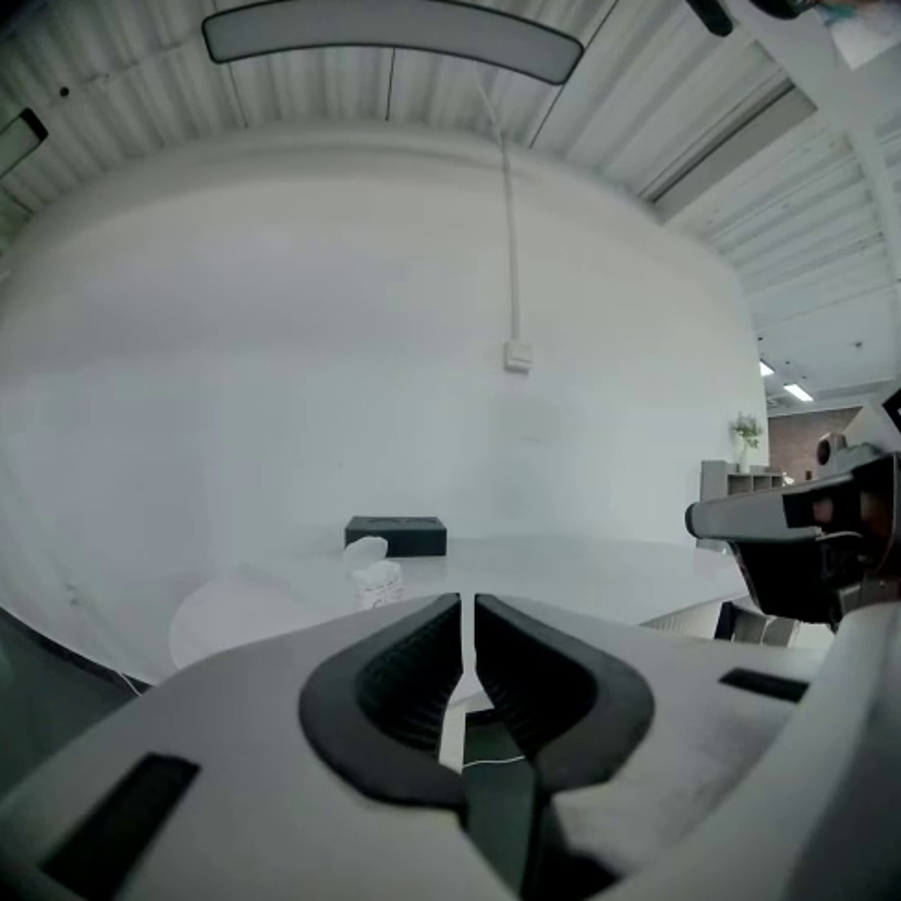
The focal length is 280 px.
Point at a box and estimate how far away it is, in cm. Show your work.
Location: (396, 534)
Edge pixels: (344, 535), (445, 538)
Size in pixels = √((445 − 344)² + (538 − 535)²) = 101 px
Physical size ≈ 23.6 cm
Depth = focal length × physical size ÷ size in pixels = 280 × 23.6 ÷ 101 = 65.4 cm
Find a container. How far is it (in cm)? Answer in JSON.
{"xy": [377, 580], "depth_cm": 34.3}
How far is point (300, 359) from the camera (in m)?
0.689
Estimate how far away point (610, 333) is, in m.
0.964
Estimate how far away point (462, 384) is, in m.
0.813
